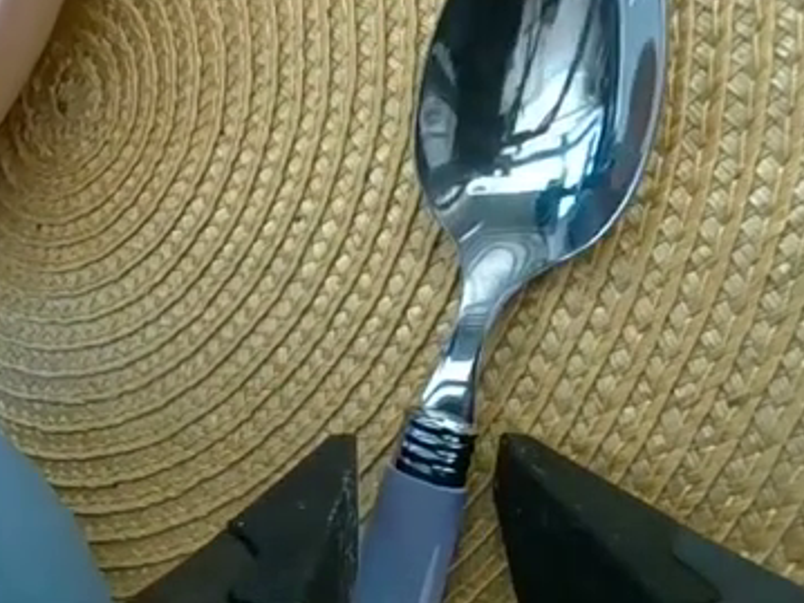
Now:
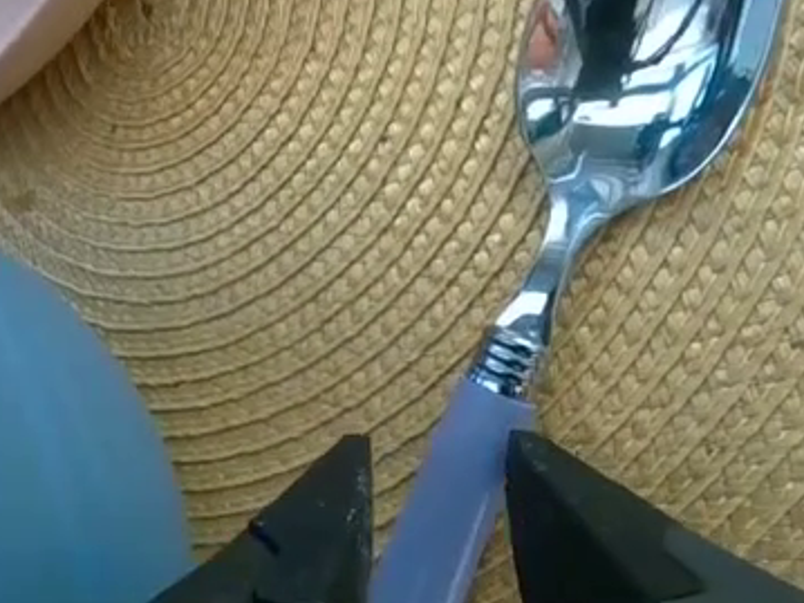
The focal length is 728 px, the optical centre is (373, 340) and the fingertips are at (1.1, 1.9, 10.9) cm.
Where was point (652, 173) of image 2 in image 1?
[555, 241]
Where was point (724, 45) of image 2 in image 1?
[608, 109]
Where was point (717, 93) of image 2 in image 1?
[606, 157]
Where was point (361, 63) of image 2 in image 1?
[269, 143]
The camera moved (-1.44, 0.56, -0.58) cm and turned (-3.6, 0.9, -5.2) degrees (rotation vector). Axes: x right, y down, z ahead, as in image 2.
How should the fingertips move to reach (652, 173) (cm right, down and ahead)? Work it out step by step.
In image 1: (555, 241)
Lens distortion: small
Corrected for the turn = (555, 241) rotated by (3.6, -0.9, 5.2) degrees = (555, 211)
Shift in x = 555 - 652 = -97 px
Pixels from centre = 555 - 373 = 182 px
Depth = (focal length × move right - pixels from centre × move ahead) / shift = (728 × (-1.44) - 182 × (-0.58)) / (-97) = (-1048.32 - (-105.56)) / (-97) = -942.76 / (-97) = 9.7 cm
Right of the camera = (x - centre x) × depth / focal length = (652 - 373) × 9.7 / 728 = 3.7 cm
Down from the camera = (y - centre y) × depth / focal length = (173 - 340) × 9.7 / 728 = -2.2 cm
From the fingertips = (right, down, depth) - fingertips = (3.7, -2.2, 9.7) - (1.1, 1.9, 10.9) = (2.6, -4.1, -1.2) cm
Would closing now pinch that exact spot? no
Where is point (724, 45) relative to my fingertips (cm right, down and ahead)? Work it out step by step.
In image 1: (608, 109)
Lens distortion: small
Corrected for the turn = (608, 109) rotated by (3.6, -0.9, 5.2) degrees = (623, 81)
Shift in x = 623 - 724 = -101 px
Pixels from centre = 623 - 373 = 250 px
Depth = (focal length × move right - pixels from centre × move ahead) / shift = (728 × (-1.44) - 250 × (-0.58)) / (-101) = (-1048.32 - (-145)) / (-101) = -903.32 / (-101) = 8.9 cm
Right of the camera = (x - centre x) × depth / focal length = (724 - 373) × 8.9 / 728 = 4.3 cm
Down from the camera = (y - centre y) × depth / focal length = (45 - 340) × 8.9 / 728 = -3.6 cm
From the fingertips = (right, down, depth) - fingertips = (4.3, -3.6, 8.9) - (1.1, 1.9, 10.9) = (3.2, -5.5, -2.0) cm
Would closing now pinch that exact spot? no
